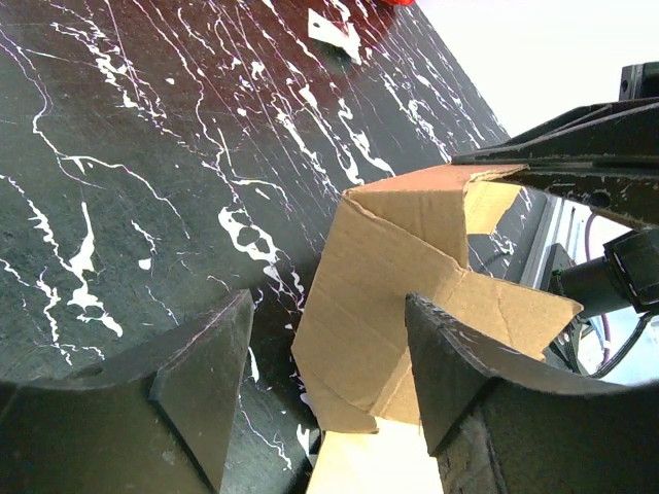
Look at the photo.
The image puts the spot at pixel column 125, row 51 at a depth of 23.5cm.
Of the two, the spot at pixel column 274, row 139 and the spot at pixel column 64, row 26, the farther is the spot at pixel column 274, row 139.
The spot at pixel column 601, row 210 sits 17.7cm from the camera.
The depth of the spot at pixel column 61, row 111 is 19.5cm.
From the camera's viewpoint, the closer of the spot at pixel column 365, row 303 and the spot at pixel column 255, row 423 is the spot at pixel column 365, row 303.
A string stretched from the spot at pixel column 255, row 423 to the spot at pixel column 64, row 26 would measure 23.4cm.
